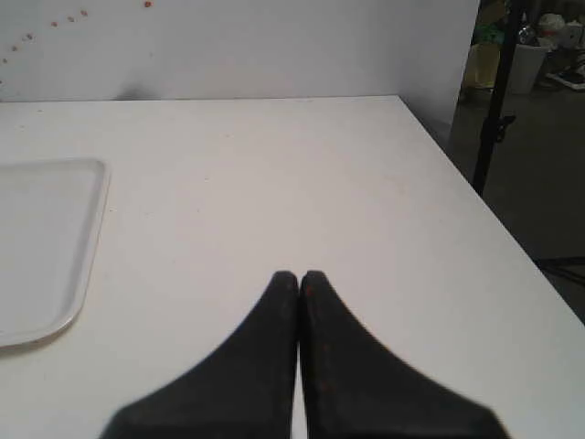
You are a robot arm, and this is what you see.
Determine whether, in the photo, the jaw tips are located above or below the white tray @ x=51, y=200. below
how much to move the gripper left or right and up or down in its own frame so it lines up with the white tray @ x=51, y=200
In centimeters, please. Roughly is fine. 24cm to the left, then 9cm down
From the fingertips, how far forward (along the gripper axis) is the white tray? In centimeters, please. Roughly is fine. 34cm
